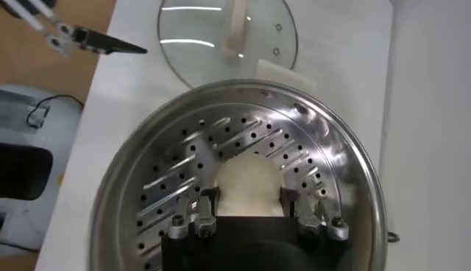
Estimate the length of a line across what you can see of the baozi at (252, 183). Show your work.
Actual size: about 6.5 cm
Opposite edges: (216, 183), (282, 183)
Size in pixels = 282 - 216 = 66 px
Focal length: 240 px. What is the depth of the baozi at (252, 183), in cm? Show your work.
Distance from the camera = focal length * actual size / size in pixels = 240 * 6.5 / 66 = 23.6 cm
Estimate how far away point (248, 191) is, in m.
0.23
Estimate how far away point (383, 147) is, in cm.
52.4
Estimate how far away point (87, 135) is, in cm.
40.7
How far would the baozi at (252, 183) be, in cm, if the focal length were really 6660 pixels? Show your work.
Distance from the camera = focal length * actual size / size in pixels = 6660 * 6.5 / 66 = 655.9 cm
